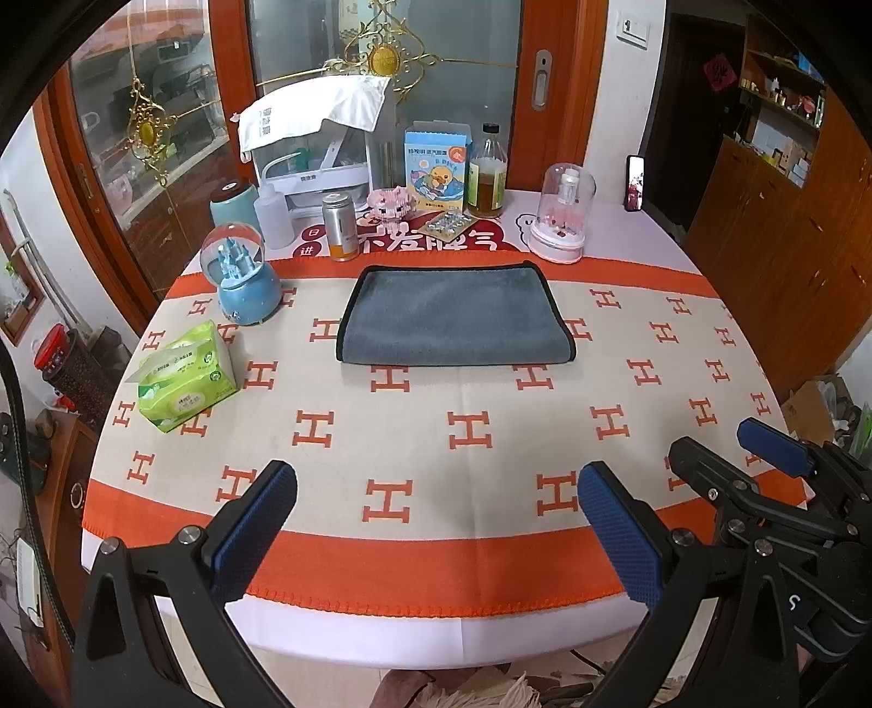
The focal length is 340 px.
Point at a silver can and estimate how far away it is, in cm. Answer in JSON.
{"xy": [338, 226], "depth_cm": 48.5}
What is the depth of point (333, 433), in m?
0.352
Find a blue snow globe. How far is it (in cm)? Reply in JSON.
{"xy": [242, 284], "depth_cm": 39.8}
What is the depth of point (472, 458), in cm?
33.7
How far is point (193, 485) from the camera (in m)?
0.302
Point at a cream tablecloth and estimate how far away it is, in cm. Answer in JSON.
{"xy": [469, 425], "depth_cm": 36.0}
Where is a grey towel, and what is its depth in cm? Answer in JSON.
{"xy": [455, 319], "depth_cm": 43.6}
